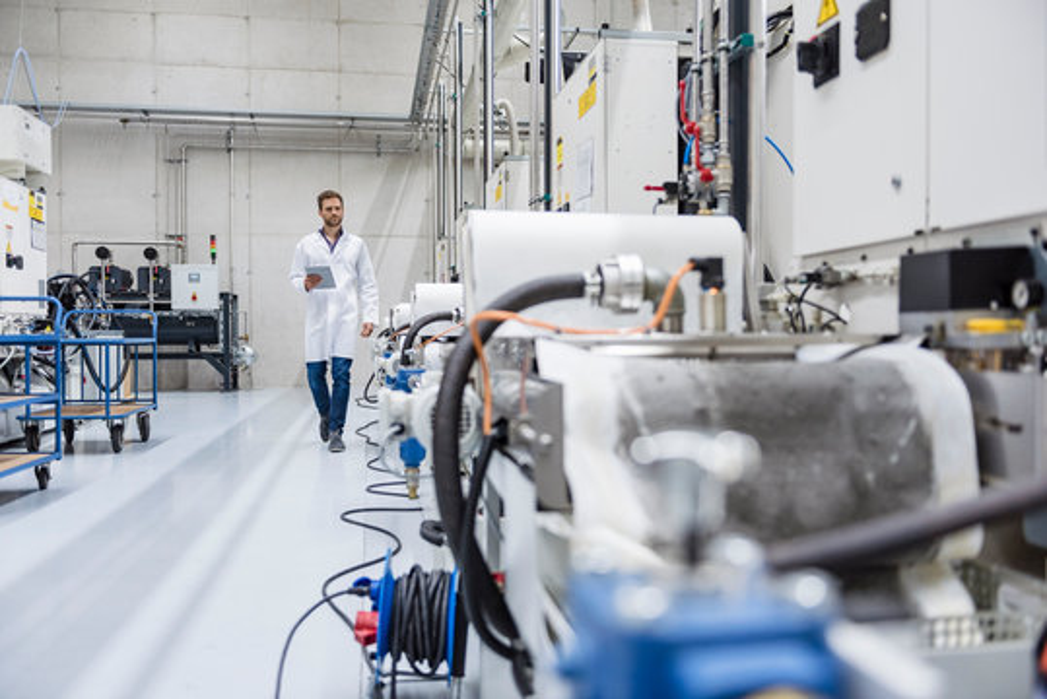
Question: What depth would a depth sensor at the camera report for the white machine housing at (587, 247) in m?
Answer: 2.84 m

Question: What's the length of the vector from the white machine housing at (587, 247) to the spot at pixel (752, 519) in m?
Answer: 1.24 m

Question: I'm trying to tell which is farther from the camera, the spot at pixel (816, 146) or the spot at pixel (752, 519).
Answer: The spot at pixel (816, 146)

